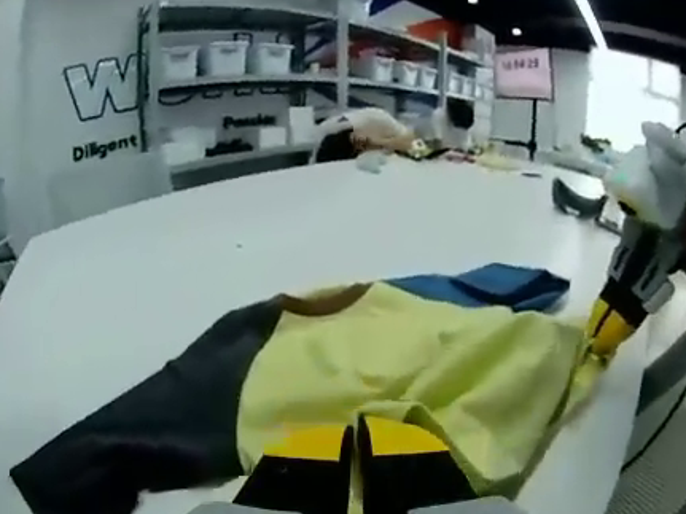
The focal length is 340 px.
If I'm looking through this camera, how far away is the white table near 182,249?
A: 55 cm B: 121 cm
A

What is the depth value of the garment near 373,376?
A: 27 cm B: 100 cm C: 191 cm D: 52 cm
A

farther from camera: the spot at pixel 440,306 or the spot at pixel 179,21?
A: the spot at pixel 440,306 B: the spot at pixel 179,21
B

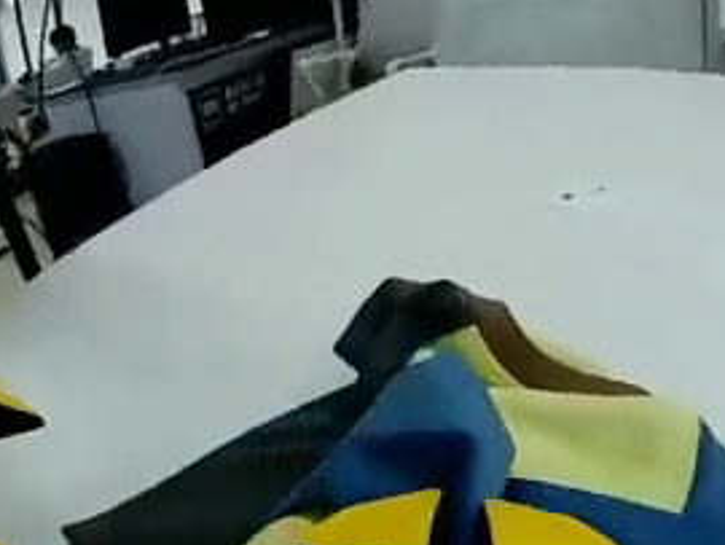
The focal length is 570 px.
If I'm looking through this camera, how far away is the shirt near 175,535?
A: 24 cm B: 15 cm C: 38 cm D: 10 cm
A

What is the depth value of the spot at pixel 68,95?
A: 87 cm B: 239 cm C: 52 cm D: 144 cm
B

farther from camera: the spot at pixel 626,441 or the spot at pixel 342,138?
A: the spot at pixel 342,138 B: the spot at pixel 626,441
A

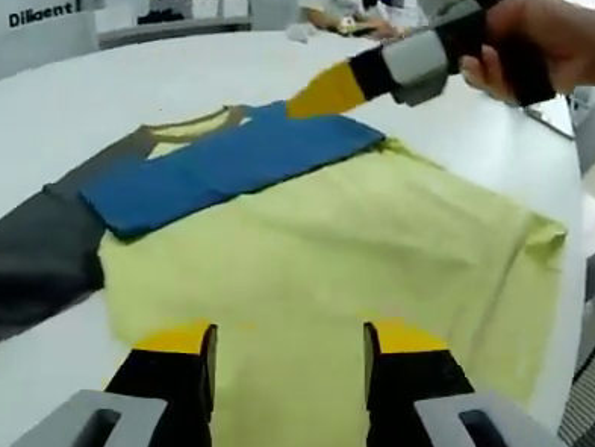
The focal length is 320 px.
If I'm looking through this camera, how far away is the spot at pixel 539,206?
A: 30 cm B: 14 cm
A

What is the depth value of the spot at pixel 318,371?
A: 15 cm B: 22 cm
A

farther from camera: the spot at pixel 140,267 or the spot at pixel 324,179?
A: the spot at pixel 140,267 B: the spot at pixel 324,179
B

